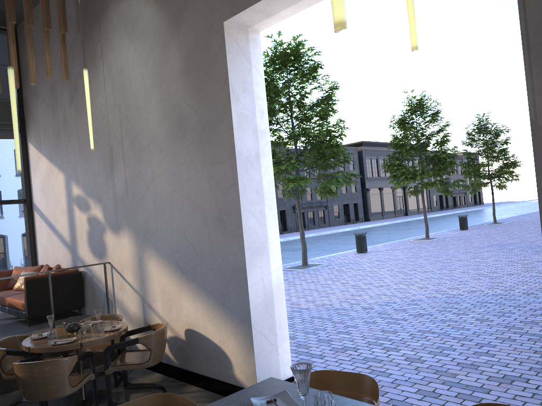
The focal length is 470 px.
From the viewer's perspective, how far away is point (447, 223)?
33.0m

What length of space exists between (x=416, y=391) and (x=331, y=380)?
276cm

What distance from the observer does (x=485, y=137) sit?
27.1 m

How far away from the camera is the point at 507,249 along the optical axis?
1508 cm

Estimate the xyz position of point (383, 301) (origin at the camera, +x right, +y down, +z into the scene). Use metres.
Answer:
(2.19, 1.92, 9.16)

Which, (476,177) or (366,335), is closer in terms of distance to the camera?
(366,335)

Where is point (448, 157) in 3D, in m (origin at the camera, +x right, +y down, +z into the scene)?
(7.75, -1.98, 20.56)

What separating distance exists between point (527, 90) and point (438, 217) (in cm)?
4436

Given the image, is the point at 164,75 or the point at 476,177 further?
the point at 476,177

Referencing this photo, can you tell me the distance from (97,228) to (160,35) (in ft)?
10.1

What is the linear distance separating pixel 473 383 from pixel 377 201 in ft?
144

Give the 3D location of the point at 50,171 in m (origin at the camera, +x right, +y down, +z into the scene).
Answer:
(-3.89, -0.55, 8.27)

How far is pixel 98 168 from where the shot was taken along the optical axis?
6.88 m

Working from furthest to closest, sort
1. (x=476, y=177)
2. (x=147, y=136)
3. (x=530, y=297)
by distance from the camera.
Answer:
(x=476, y=177)
(x=530, y=297)
(x=147, y=136)

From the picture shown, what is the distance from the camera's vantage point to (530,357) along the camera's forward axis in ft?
17.7

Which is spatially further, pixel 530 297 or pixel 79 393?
pixel 530 297

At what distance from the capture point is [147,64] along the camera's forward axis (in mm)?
5727

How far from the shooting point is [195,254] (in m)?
5.22

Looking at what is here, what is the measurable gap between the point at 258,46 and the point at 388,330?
455 centimetres

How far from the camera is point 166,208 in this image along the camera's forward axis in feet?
18.4

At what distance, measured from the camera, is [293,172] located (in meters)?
39.5

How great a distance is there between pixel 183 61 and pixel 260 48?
87 centimetres

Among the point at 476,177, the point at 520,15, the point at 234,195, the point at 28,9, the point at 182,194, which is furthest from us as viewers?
the point at 476,177
